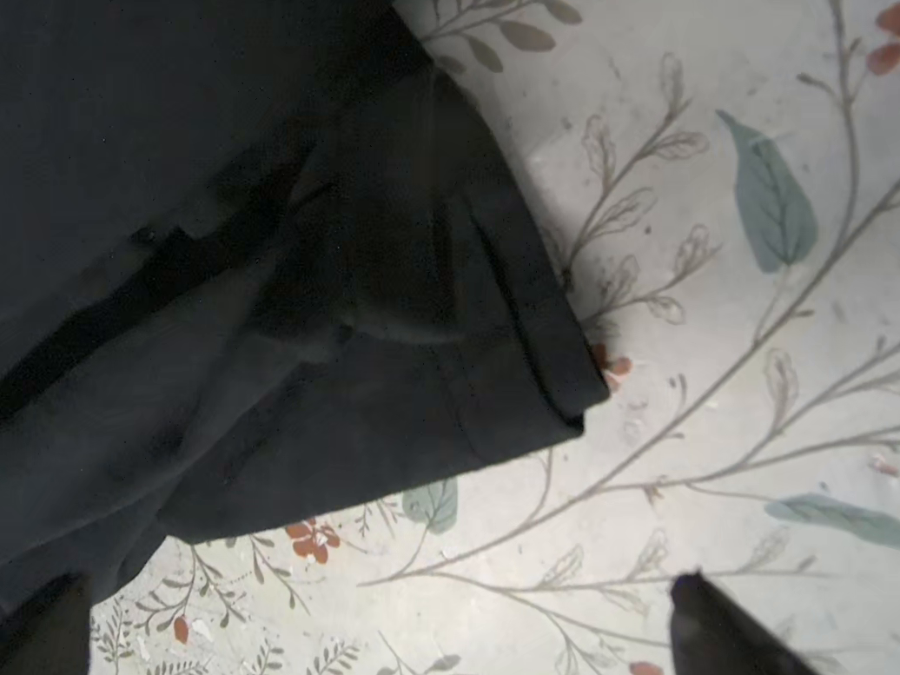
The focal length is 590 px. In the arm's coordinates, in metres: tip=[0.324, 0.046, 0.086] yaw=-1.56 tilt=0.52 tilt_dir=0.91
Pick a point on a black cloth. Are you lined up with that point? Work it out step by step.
Black cloth: pixel (125, 276)
Going straight down, the gripper lands at: (473, 449)
Gap right in the image ≈ -0.116 m
Gap up in the image ≈ 0.035 m
Image right, in the arm's axes = (cos(yaw), sin(yaw)) = (cos(-1.56), sin(-1.56)) = (0.011, -1.000)
Image up, in the arm's axes = (-sin(yaw), cos(yaw)) = (1.000, 0.011)
Move = gap right × image right + gap up × image up = -0.116 × (0.011, -1.000) + 0.035 × (1.000, 0.011) = (0.034, 0.116) m
Goal = tip + move = (0.324, 0.046) + (0.034, 0.116) = (0.358, 0.162) m
Distance to move = √(0.034² + 0.116²) = 0.121 m
Lined up (within 0.02 m)? 0.121 ≥ 0.02, so no
